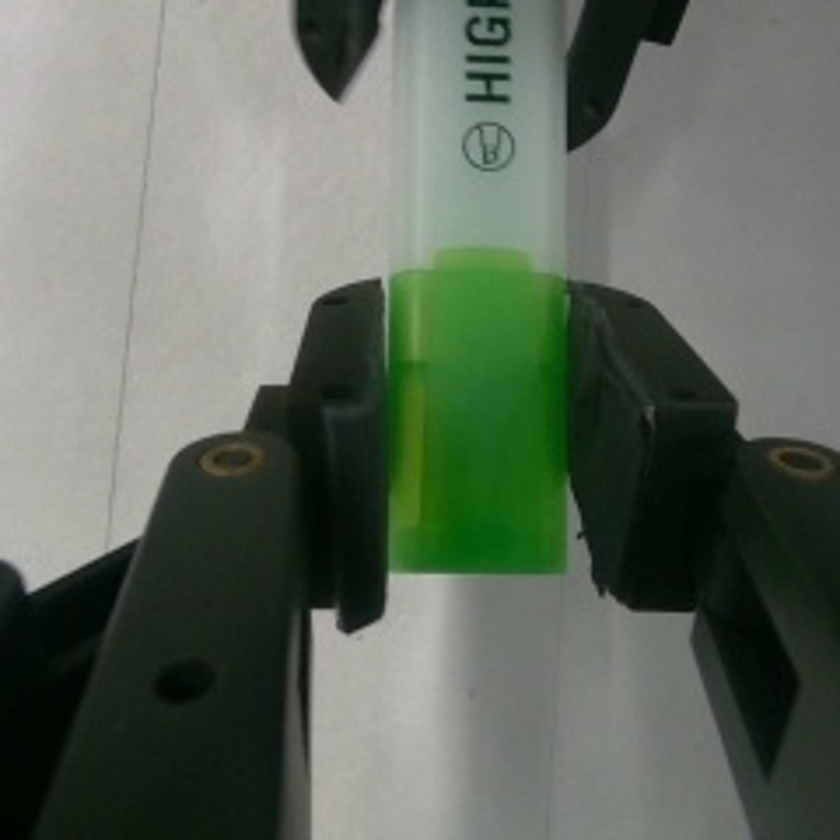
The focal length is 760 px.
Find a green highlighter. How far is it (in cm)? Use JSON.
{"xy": [477, 292], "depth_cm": 8.9}
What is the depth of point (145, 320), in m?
0.158
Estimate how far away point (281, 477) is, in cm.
7.5
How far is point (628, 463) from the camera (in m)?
0.082
